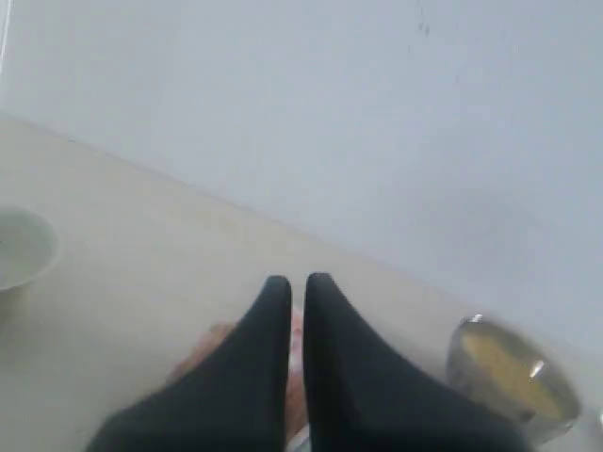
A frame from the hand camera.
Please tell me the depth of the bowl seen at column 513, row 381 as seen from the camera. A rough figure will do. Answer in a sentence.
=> The z-distance from the camera to the bowl seen at column 513, row 381 is 0.43 meters.
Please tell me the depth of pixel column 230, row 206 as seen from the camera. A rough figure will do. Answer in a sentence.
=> The z-distance from the camera to pixel column 230, row 206 is 0.69 meters.
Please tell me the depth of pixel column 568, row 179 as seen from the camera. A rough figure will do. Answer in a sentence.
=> The z-distance from the camera to pixel column 568, row 179 is 0.64 meters.
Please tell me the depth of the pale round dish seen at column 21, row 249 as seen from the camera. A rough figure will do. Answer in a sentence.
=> The z-distance from the camera to the pale round dish seen at column 21, row 249 is 0.41 meters.
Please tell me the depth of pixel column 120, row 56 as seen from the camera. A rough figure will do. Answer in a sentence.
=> The z-distance from the camera to pixel column 120, row 56 is 0.65 meters.
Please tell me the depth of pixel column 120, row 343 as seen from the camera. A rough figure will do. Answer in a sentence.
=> The z-distance from the camera to pixel column 120, row 343 is 0.38 meters.
